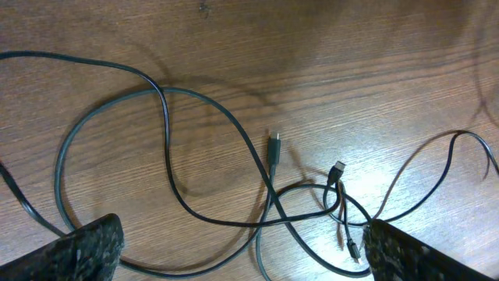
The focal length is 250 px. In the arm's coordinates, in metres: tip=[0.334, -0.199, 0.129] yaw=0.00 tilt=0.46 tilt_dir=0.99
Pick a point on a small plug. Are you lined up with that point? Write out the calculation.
Small plug: at (354, 250)
Where the gripper would land: (208, 166)
Error right in the picture ≈ 0.161 m
Error up in the picture ≈ -0.102 m
Picture right, in the arm's axes = (cos(yaw), sin(yaw)) = (cos(0.00), sin(0.00)) = (1.000, 0.000)
Picture up, in the arm's axes = (-sin(yaw), cos(yaw)) = (0.000, 1.000)
Move = error right × picture right + error up × picture up = 0.161 × (1.000, 0.000) + (-0.102) × (0.000, 1.000) = (0.161, -0.102) m
Goal = tip + move = (0.334, -0.199) + (0.161, -0.102) = (0.495, -0.301) m
Length of the move = √(0.161² + (-0.102)²) = 0.191 m
Lined up (within 0.02 m)? 0.191 ≥ 0.02, so no
